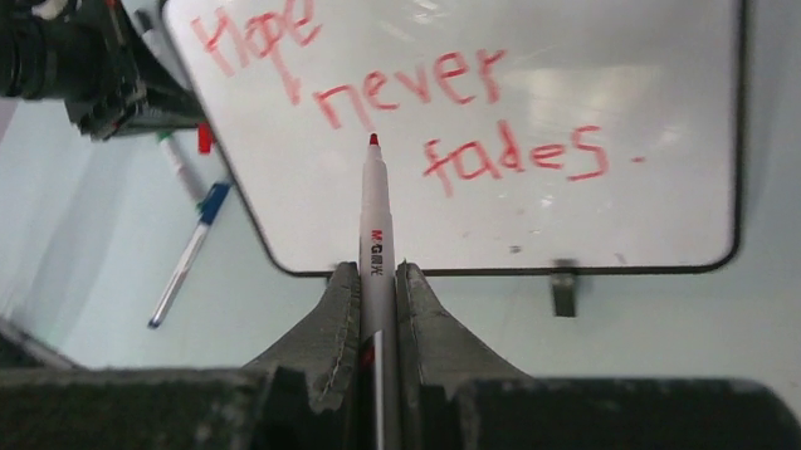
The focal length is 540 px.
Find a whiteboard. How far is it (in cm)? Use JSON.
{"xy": [602, 8], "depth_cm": 23.6}
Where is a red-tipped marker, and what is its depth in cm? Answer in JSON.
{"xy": [375, 220], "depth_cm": 14.9}
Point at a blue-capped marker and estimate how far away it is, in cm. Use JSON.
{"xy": [186, 253], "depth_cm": 47.4}
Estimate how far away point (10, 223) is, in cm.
62.0
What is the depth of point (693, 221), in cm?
27.1
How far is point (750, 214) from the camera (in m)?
0.301
